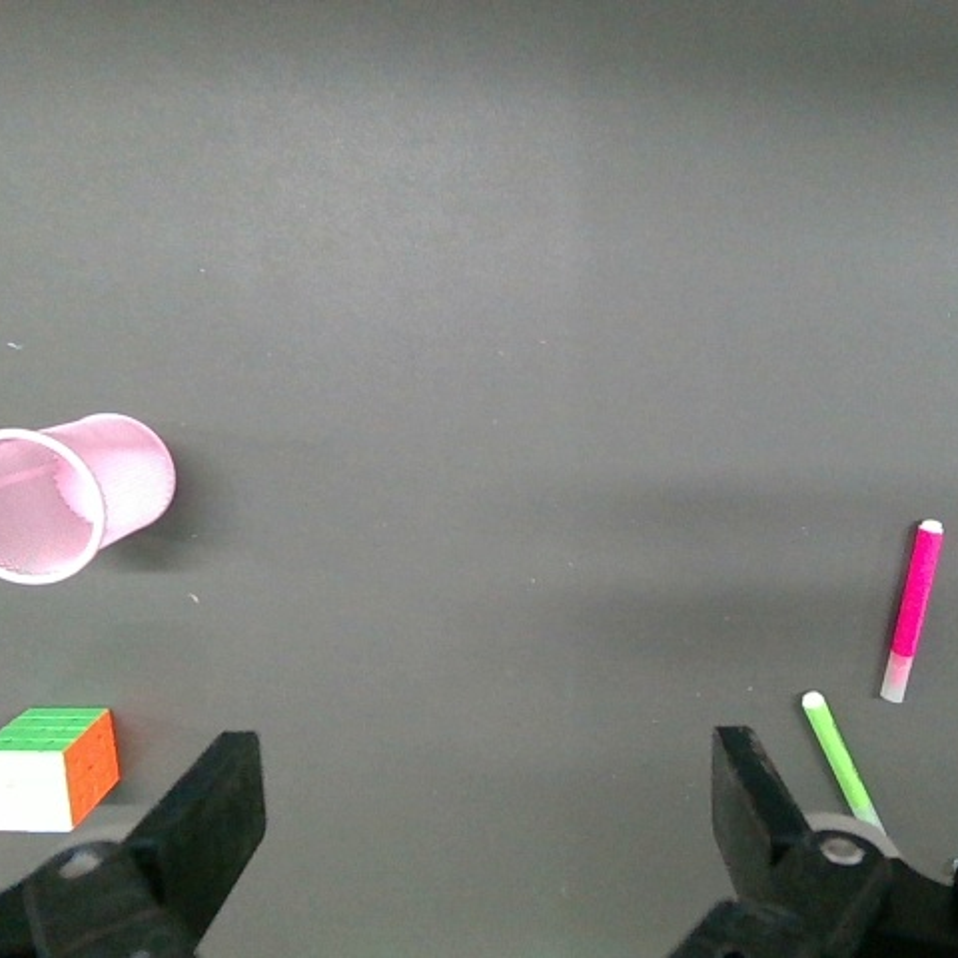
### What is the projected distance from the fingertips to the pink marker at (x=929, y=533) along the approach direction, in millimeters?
Looks like 356 mm.

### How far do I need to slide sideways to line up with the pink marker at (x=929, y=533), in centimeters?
Maybe 27.2 cm to the right.

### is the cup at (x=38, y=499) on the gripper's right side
nope

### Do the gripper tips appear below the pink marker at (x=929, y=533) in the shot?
Yep.

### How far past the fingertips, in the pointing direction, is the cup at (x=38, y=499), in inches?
It's 12.7 in.

